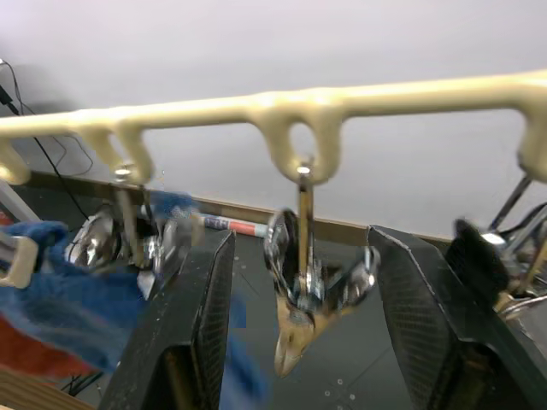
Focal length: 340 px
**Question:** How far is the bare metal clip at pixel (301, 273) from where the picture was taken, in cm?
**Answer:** 11.5cm

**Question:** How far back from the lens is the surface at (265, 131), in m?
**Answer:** 0.083m

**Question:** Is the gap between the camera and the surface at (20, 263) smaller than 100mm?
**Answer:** No

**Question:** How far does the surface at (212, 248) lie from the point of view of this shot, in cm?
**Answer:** 8.2cm

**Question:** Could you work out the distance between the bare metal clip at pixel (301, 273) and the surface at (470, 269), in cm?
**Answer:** 5.5cm

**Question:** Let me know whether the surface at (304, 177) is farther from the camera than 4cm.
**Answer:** Yes

